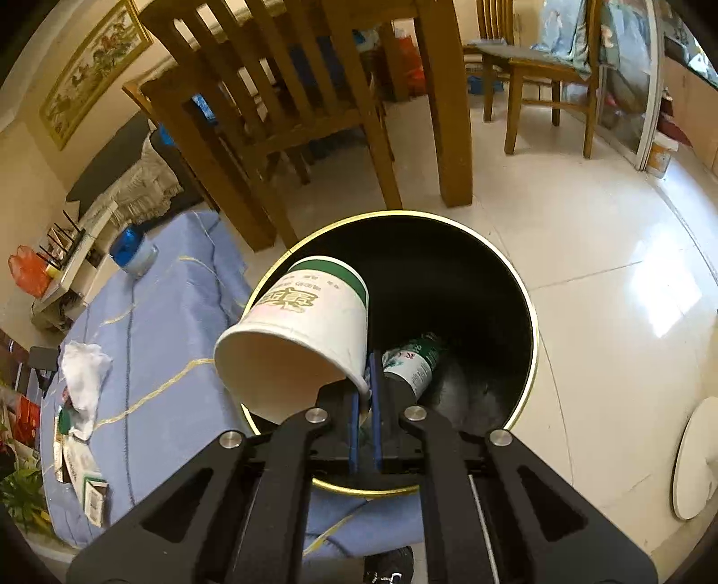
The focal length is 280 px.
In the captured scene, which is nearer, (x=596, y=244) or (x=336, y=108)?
(x=336, y=108)

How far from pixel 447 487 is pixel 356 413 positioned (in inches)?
1.60

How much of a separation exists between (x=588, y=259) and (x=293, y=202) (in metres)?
1.133

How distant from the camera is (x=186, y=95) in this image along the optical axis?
473 mm

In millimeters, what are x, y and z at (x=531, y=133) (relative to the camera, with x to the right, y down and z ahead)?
(849, -780, 1020)

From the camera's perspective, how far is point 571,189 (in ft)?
2.532

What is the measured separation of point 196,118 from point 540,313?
1.070m

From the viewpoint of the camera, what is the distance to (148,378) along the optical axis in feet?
0.630

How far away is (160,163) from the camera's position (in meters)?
1.148

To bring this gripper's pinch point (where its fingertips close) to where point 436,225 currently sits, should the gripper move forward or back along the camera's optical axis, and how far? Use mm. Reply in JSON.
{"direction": "forward", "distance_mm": 111}

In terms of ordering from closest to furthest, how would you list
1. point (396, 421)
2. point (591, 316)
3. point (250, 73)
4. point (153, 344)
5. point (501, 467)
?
1. point (501, 467)
2. point (396, 421)
3. point (153, 344)
4. point (250, 73)
5. point (591, 316)

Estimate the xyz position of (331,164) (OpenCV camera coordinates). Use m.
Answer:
(-0.144, -0.601, 1.225)

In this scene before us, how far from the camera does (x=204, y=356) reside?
0.631 ft

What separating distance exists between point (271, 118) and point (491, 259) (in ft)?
2.004

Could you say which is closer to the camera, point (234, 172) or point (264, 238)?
point (234, 172)

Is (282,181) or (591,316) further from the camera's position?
(282,181)

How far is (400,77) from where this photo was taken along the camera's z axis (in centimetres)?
140.3

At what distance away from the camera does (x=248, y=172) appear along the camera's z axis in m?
0.679

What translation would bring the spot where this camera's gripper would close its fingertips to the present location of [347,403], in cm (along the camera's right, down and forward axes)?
(-0.6, 0.1, -4.3)

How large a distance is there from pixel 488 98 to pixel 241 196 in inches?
49.97

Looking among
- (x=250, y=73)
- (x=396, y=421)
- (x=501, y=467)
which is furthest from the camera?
(x=250, y=73)

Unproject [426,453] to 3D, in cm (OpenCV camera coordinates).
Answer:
(1.7, 4.2, 6.0)

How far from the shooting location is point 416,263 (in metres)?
0.288

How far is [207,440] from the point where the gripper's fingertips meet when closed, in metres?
0.126

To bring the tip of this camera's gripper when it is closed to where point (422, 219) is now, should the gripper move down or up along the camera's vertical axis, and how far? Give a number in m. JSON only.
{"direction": "up", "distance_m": 0.101}

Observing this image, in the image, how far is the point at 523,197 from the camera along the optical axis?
2.656 feet

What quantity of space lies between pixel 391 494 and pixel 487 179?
1047 mm
